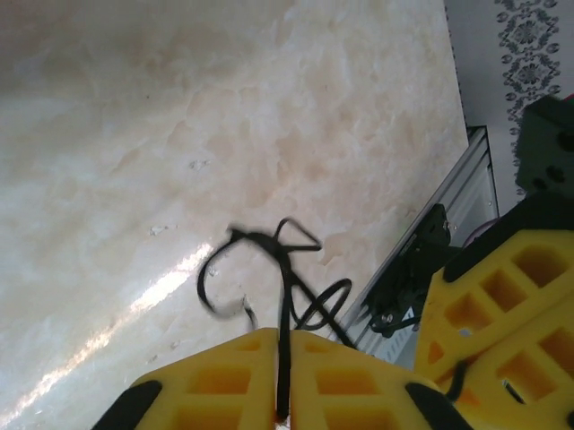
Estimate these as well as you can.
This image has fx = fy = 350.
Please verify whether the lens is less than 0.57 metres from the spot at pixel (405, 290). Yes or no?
yes
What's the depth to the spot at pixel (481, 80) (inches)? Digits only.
22.2
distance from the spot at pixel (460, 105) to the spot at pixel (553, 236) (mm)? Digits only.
511
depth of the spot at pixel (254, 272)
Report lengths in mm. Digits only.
283
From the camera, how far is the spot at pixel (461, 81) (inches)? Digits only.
22.9
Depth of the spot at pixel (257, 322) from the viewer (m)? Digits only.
0.290
